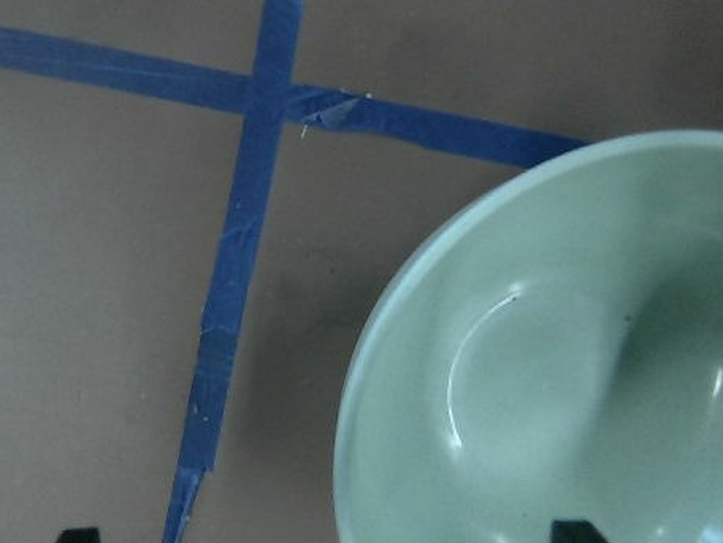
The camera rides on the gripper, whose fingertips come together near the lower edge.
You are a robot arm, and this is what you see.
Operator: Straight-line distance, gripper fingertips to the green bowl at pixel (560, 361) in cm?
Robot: 8.7
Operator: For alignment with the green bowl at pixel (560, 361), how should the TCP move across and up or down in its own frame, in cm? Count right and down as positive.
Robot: (6.9, -2.9)
